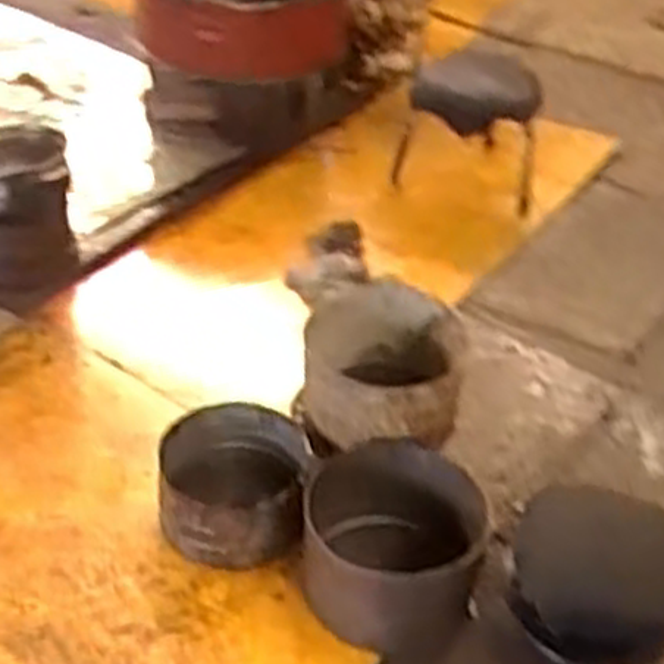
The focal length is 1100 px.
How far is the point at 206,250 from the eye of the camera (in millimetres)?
2515

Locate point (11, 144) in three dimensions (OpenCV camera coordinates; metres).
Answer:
(-0.685, -0.400, 2.307)

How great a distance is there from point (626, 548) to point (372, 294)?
2.142ft

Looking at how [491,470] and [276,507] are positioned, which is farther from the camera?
[491,470]

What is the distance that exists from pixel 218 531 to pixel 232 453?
16.3cm

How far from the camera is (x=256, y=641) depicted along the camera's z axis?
1.65 m

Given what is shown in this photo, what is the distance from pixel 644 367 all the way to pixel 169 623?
1005mm

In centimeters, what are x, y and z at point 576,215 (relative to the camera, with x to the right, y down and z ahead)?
(54.7, -26.2, 248.9)

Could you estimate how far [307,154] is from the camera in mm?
2649

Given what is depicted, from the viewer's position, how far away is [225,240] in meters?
2.51

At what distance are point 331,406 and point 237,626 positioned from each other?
0.37 meters

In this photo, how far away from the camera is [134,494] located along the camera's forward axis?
6.164ft

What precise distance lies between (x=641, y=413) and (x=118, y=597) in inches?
38.55

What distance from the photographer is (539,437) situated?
1.97 m

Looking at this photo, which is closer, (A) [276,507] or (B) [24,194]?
(A) [276,507]

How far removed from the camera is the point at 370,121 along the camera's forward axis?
8.823ft

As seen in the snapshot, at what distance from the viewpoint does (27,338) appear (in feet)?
7.04

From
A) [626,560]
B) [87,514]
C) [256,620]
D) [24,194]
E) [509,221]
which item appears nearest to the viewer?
[626,560]

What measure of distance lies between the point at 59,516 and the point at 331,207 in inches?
40.77

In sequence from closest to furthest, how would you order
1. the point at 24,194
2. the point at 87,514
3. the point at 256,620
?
1. the point at 256,620
2. the point at 87,514
3. the point at 24,194

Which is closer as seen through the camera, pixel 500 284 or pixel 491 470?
pixel 491 470

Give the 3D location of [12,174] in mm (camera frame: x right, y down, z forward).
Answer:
(-675, -334, 2285)

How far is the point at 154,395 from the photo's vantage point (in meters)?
2.13
